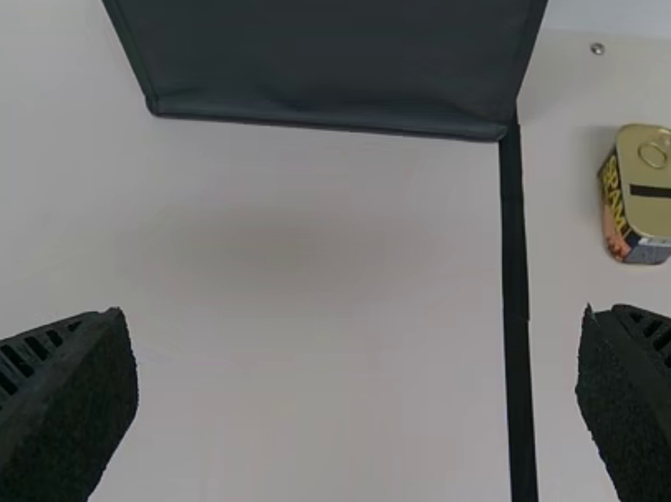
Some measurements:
* **distance from the small tin at pixel 646,194 to point 522,181:** 98 mm
* **distance camera to point 522,181:** 514 mm
* **camera-to-point 610,37 distance:** 587 mm
* **lens-to-small tin at pixel 646,194 distance:** 452 mm
